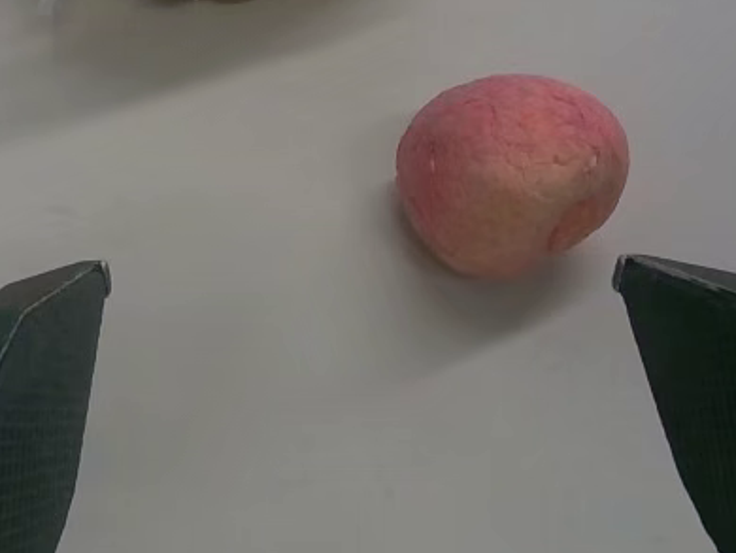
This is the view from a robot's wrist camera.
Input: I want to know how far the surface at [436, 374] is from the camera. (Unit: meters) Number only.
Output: 0.224
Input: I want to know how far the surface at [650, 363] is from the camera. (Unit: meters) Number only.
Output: 0.101
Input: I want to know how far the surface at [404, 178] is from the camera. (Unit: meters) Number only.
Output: 0.229
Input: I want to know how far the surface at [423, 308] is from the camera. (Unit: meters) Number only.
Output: 0.236
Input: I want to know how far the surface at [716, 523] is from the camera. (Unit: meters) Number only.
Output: 0.087
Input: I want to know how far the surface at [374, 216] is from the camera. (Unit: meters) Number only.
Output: 0.253
